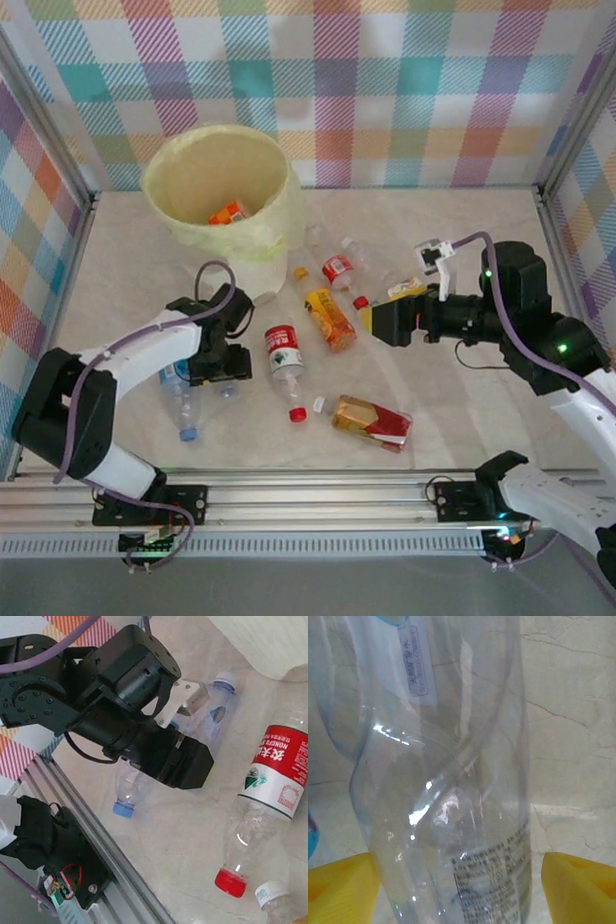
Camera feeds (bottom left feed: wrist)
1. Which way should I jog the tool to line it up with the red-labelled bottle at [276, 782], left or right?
right
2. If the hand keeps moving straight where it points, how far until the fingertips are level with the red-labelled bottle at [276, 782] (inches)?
9.5
